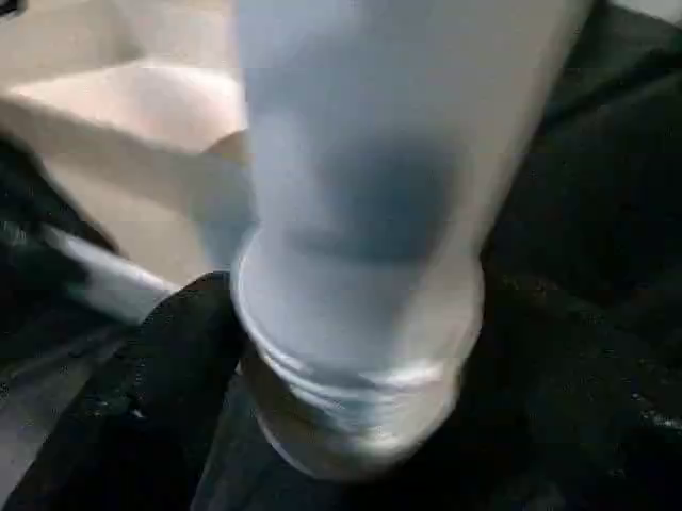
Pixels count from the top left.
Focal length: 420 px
Please tell me the depth of the surface at <663, 257> as seen from the camera. 0.227 m
Let me know the depth of the surface at <623, 311>. 0.199 m
Tell me: the surface at <664, 259> or the surface at <38, 428>, which is nearer the camera? the surface at <38, 428>
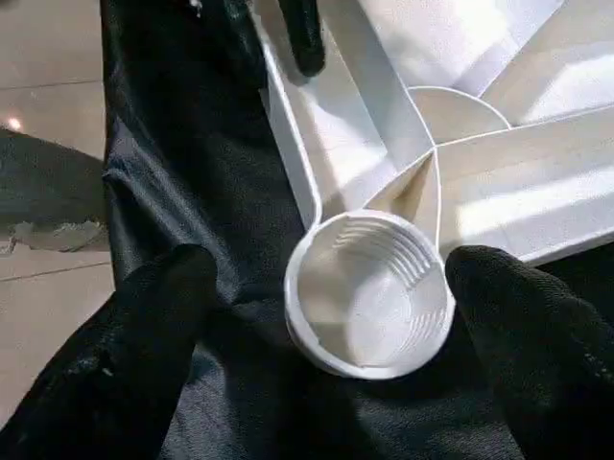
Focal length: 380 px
Please tell me the depth of the surface at <241, 130> as seen from the camera. 0.234 m
Let me know the depth of the surface at <418, 381>. 0.178 m
